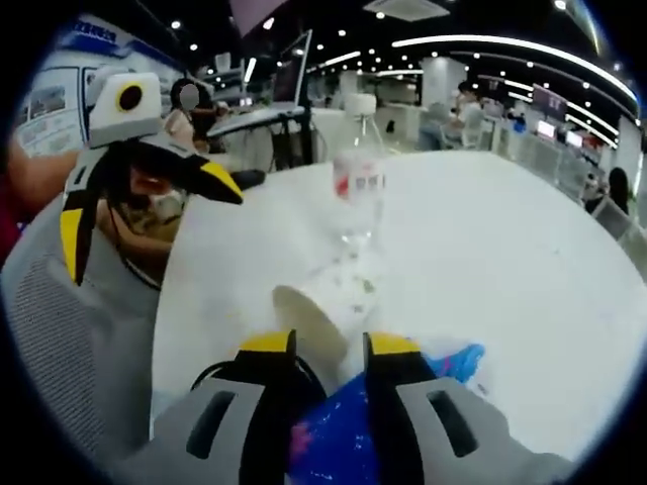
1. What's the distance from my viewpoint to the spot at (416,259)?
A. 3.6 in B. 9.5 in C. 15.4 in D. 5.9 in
B
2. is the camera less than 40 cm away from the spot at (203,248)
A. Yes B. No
A
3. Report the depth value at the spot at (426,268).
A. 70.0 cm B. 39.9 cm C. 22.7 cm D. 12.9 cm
C
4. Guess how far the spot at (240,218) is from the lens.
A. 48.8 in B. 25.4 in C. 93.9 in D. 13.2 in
D
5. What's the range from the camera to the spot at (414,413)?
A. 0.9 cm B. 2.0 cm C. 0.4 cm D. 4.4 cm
D
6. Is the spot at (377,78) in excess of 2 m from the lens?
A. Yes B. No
A
